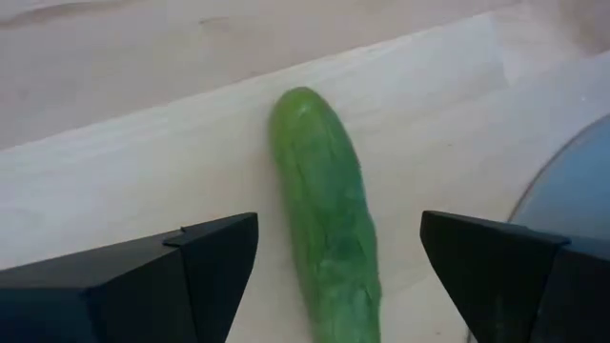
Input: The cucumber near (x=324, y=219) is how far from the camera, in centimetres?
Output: Roughly 13.2 cm.
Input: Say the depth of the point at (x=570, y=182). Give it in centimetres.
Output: Its depth is about 21.5 cm.
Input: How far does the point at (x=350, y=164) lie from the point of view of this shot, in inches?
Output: The camera is 5.3 in from the point at (x=350, y=164).
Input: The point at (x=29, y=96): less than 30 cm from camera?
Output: yes
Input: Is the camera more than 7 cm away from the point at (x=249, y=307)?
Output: yes
